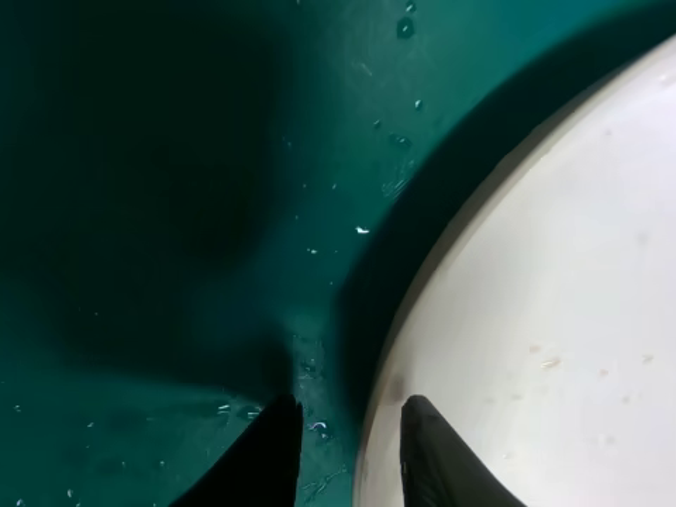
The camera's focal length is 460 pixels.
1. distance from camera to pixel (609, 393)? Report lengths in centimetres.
Pixel (609, 393) sits about 11.1 cm away.
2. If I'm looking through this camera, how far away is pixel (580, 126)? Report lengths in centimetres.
Close to 8.5 cm.
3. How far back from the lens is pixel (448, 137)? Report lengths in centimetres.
The depth is 8.3 cm.
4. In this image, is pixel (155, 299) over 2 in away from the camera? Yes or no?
Yes
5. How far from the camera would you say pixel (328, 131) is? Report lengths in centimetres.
Roughly 8.1 cm from the viewpoint.
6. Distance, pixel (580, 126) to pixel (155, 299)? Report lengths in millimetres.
Somewhere around 87 mm.
